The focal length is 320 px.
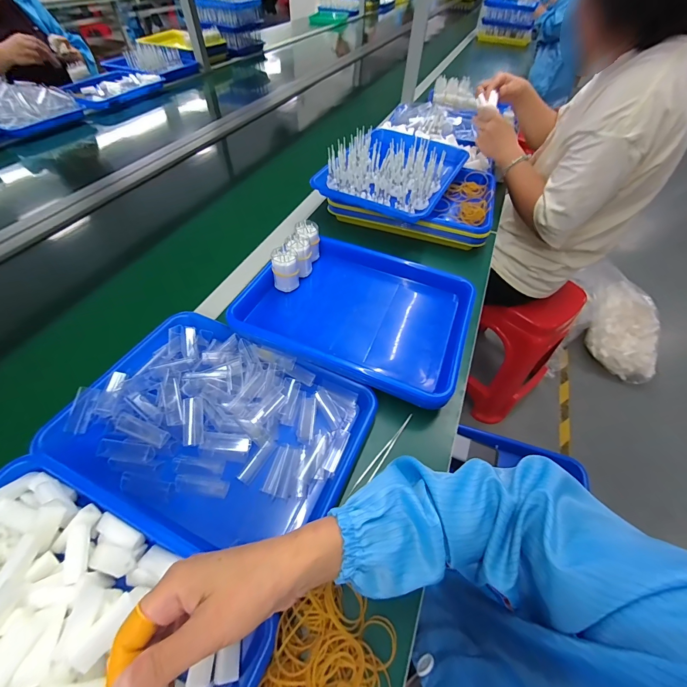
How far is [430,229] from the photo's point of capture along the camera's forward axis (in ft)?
2.121

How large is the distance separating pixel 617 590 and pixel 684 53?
88.4 centimetres

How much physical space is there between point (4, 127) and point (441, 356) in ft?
4.461

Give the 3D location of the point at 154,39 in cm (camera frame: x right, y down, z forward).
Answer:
(-87.7, -141.1, 148.4)

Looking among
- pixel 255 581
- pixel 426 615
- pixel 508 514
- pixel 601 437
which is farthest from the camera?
pixel 601 437

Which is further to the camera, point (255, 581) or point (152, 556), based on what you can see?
point (152, 556)

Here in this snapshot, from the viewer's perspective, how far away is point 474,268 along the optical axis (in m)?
0.653

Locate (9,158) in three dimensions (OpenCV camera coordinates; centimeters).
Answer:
(-99.8, -55.3, 95.5)

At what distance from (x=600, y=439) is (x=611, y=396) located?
7.66 inches

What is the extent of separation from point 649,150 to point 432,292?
1.592 feet

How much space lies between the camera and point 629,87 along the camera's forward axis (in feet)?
1.894

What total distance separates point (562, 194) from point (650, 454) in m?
1.157

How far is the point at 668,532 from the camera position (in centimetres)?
109.9

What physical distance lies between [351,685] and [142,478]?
0.274m

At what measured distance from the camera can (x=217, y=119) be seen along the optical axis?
1587 millimetres

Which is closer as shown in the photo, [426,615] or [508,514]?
[508,514]

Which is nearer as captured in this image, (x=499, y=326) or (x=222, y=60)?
(x=499, y=326)

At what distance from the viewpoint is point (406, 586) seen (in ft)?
0.792

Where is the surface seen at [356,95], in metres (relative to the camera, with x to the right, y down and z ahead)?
(0.064, -1.239, 1.596)

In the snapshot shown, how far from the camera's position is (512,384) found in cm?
114.4

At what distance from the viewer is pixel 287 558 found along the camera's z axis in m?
0.216

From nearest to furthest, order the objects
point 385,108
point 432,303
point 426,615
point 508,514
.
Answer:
point 508,514
point 426,615
point 432,303
point 385,108

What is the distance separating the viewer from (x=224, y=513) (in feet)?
1.101
